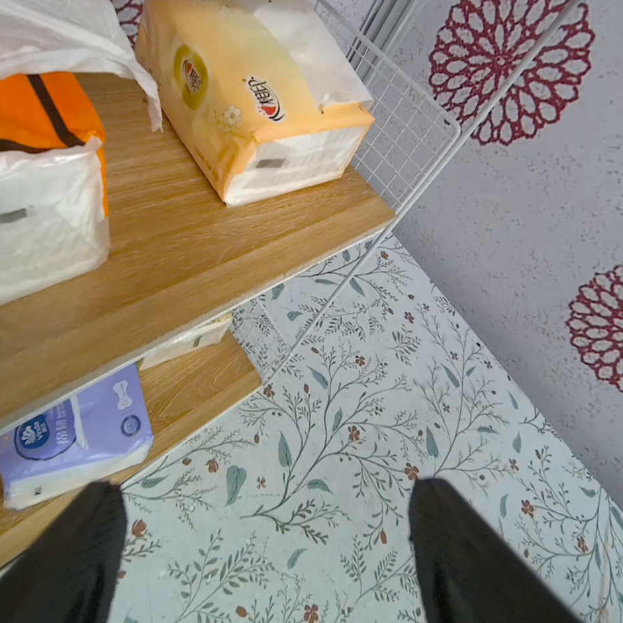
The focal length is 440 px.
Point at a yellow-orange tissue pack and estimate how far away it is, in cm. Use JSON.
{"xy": [263, 93], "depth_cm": 22.4}
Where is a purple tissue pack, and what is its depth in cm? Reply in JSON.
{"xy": [91, 435], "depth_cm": 32.0}
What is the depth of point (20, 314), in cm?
16.9
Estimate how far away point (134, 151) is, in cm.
24.2
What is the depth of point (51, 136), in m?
0.14
